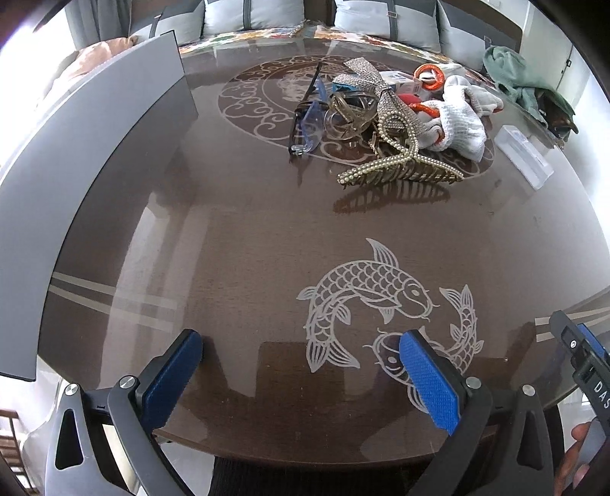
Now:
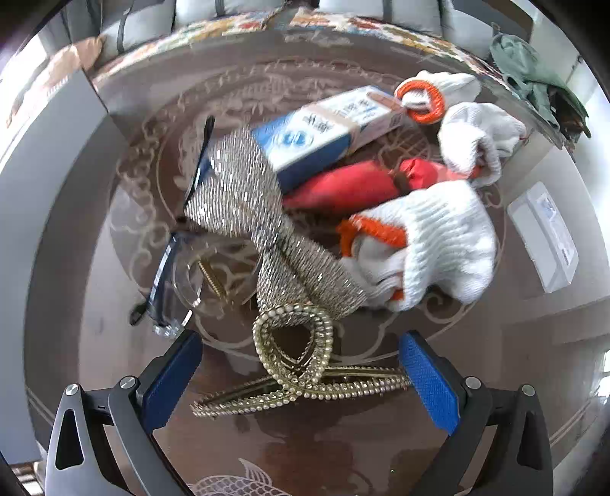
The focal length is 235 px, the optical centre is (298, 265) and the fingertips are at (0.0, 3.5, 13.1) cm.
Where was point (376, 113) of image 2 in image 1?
[406, 80]
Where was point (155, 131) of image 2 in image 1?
[249, 79]
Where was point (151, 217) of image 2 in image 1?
[269, 111]
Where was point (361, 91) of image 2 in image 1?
[394, 71]
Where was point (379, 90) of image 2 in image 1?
[404, 73]
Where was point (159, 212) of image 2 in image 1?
[275, 109]
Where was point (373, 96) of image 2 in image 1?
[401, 74]
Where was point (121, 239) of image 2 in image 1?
[240, 120]
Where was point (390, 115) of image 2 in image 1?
[414, 83]
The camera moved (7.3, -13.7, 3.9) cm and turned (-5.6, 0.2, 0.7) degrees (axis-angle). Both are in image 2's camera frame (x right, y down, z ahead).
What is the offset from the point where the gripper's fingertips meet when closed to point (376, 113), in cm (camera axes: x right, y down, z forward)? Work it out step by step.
Same point in image 1: (406, 80)
Lens distortion: too large to triangulate
Depth ≈ 13.7 cm
Right of the camera ≈ 5.6 cm
Down from the camera ≈ -11.0 cm
From the fingertips = (right, down, depth) − fingertips = (5.6, -11.0, 13.7) − (0.0, 3.5, 13.1) = (5.6, -14.5, 0.6) cm
Between the fingers? no
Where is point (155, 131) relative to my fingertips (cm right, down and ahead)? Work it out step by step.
Same point in image 1: (249, 79)
Lens distortion: too large to triangulate
Depth ≈ 17.2 cm
Right of the camera ≈ -14.1 cm
Down from the camera ≈ -13.2 cm
From the fingertips = (right, down, depth) − fingertips = (-14.1, -13.2, 17.2) − (0.0, 3.5, 13.1) = (-14.1, -16.7, 4.1) cm
Between the fingers? no
